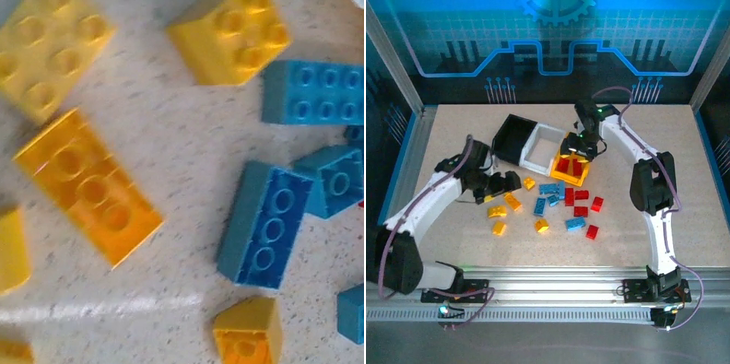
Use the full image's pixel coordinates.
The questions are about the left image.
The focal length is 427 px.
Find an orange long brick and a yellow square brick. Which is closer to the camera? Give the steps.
Orange long brick: pixel (89, 186), depth ≈ 17.5 cm
Yellow square brick: pixel (45, 44), depth ≈ 15.5 cm
Comparison: 15.5 < 17.5
Closer: yellow square brick
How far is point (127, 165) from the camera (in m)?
0.20
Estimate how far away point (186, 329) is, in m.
0.24
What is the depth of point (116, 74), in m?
0.19
